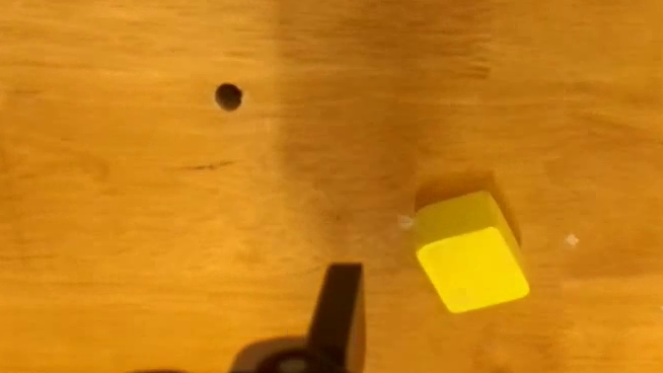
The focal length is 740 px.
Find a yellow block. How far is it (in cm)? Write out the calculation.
Location: (467, 247)
Opposite edges: (454, 197), (482, 307)
Span in pixels = sqrt((482 - 454)^2 + (307 - 197)^2) = 114 px
Actual span: about 4.0 cm
Depth = focal length * actual span / span in pixels = 740 * 4.0 / 114 = 26.0 cm
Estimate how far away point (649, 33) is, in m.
0.249
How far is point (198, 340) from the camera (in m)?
0.290
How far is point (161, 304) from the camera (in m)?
0.284
